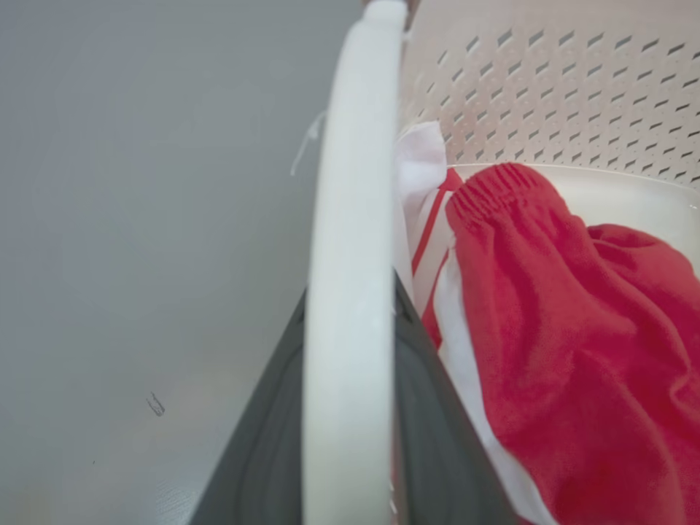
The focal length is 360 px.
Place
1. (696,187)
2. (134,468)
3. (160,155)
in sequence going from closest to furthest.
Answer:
(696,187), (134,468), (160,155)

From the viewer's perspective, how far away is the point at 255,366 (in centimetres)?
37.7

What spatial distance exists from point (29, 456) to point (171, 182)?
1.015 ft

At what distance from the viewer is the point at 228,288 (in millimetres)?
389

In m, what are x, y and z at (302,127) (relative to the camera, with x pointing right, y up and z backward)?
(-0.058, 0.166, -0.433)

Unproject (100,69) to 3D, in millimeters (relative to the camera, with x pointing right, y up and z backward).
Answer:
(-305, 237, -414)

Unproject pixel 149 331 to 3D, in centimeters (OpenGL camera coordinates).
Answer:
(-20.9, -7.2, -37.0)

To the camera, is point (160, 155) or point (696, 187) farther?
point (160, 155)

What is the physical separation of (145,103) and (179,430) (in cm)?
37.2

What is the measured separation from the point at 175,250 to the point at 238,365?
143 millimetres

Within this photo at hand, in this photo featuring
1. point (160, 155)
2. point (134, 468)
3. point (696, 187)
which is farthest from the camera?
point (160, 155)

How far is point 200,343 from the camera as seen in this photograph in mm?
374

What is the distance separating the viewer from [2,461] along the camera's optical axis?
32.8cm

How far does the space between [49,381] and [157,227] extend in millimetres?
187

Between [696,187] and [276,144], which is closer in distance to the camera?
[696,187]

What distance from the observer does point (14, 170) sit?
0.38 metres

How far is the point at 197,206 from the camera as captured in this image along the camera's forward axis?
40.0cm

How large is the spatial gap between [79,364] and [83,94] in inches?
12.38

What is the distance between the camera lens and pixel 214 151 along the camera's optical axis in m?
0.41

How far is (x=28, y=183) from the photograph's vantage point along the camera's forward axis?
0.38 meters

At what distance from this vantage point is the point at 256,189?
0.41 metres

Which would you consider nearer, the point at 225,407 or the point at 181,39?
the point at 225,407

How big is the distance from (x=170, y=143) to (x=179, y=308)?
0.20 metres
